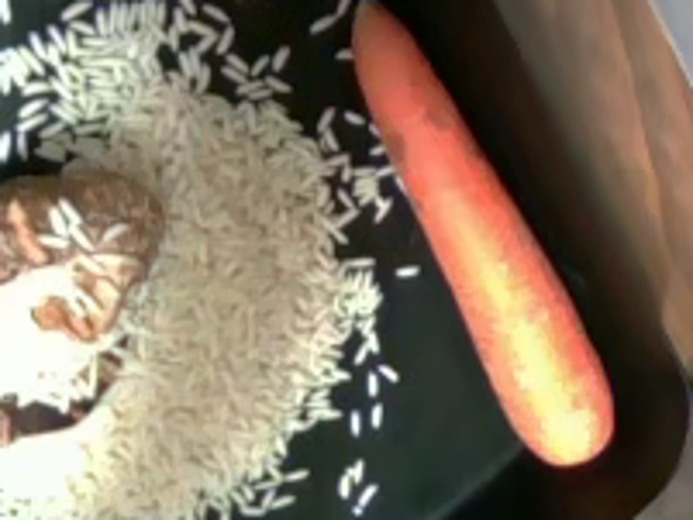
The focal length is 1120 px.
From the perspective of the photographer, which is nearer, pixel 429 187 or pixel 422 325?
pixel 429 187

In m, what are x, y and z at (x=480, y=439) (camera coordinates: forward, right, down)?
(0.321, 0.039, 0.052)

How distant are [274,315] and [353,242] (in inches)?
1.09

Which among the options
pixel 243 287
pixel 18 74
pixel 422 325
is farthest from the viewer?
pixel 422 325

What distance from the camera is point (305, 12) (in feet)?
0.880

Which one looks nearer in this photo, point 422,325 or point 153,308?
point 153,308

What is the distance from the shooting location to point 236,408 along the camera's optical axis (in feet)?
0.924

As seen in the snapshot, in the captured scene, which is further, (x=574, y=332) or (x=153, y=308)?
(x=574, y=332)

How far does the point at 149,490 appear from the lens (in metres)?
0.279

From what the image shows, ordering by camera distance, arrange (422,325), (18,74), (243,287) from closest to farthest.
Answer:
1. (18,74)
2. (243,287)
3. (422,325)

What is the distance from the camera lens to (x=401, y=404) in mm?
306

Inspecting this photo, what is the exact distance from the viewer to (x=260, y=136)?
0.269 meters

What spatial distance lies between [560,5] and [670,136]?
56mm

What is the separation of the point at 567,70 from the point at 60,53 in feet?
0.438

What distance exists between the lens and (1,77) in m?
0.244

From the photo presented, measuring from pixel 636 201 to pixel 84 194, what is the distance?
0.163m

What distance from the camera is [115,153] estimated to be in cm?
25.5

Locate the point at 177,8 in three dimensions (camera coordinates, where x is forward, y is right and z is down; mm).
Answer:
(256, -37, -56)

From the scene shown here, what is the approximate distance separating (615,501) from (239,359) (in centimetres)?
11.4

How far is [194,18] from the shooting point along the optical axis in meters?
0.258

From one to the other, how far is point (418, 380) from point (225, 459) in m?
0.057

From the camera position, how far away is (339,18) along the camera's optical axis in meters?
0.271

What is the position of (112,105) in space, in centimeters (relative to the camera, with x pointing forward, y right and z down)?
(25.4, -5.1, -3.4)
